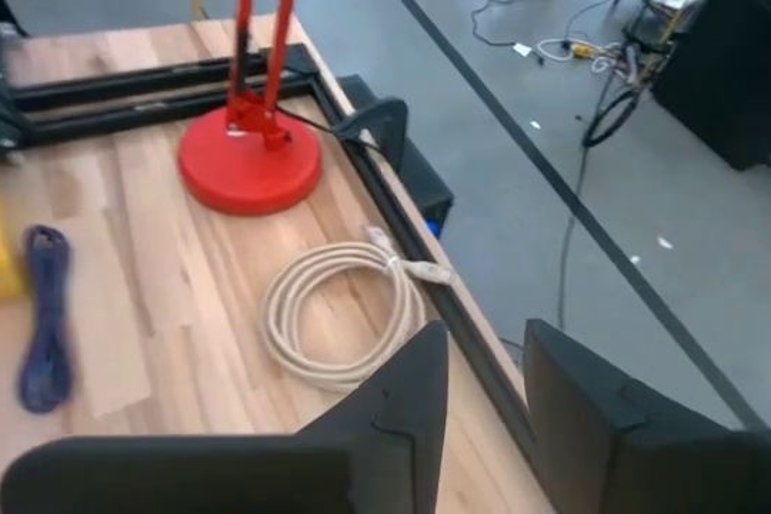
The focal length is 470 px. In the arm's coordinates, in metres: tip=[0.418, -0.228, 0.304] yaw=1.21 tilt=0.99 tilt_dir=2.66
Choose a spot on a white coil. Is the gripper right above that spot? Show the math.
White coil: at (343, 309)
Going straight down, the gripper lands at: (387, 512)
Gap right in the image ≈ -0.056 m
Gap up in the image ≈ 0.172 m
Image right, in the arm's axes = (cos(yaw), sin(yaw)) = (cos(1.21), sin(1.21)) = (0.353, 0.936)
Image up, in the arm's axes = (-sin(yaw), cos(yaw)) = (-0.936, 0.353)
Move = gap right · image right + gap up · image up = -0.056 · (0.353, 0.936) + 0.172 · (-0.936, 0.353) = (-0.181, 0.008) m
Target = tip + move = (0.418, -0.228) + (-0.181, 0.008) = (0.237, -0.220) m
Distance to move = √((-0.181)² + 0.008²) = 0.181 m
Lined up (within 0.02 m)? 0.181 ≥ 0.02, so no
